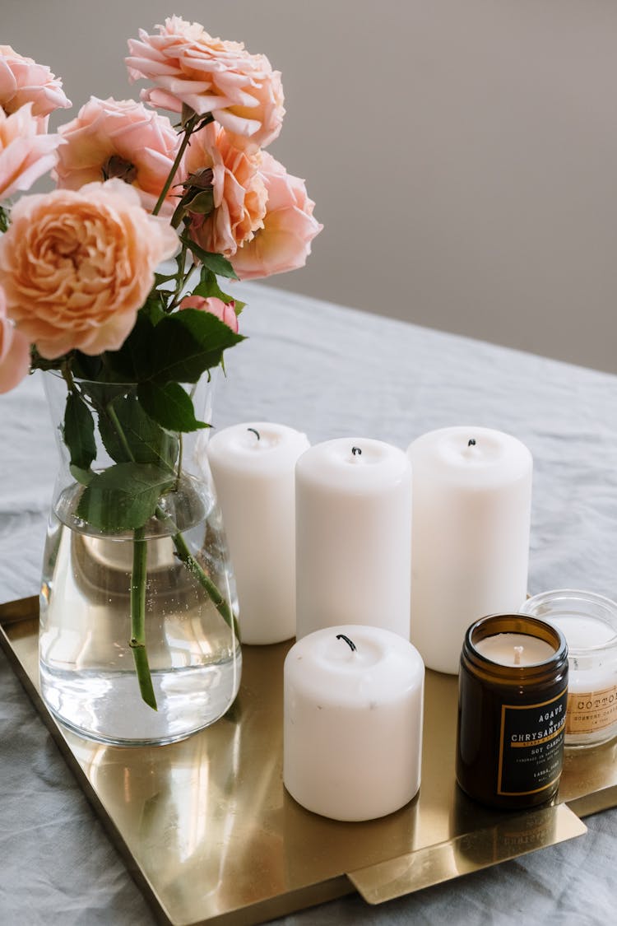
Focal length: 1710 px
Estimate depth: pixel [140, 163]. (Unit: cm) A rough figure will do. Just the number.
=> 89
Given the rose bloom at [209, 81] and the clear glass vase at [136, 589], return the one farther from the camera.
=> clear glass vase
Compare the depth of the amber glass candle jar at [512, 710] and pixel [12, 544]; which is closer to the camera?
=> amber glass candle jar at [512, 710]
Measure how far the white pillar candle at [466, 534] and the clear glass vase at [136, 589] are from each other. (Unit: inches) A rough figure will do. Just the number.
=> 9
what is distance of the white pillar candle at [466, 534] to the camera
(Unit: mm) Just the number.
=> 1057
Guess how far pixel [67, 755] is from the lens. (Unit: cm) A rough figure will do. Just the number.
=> 101
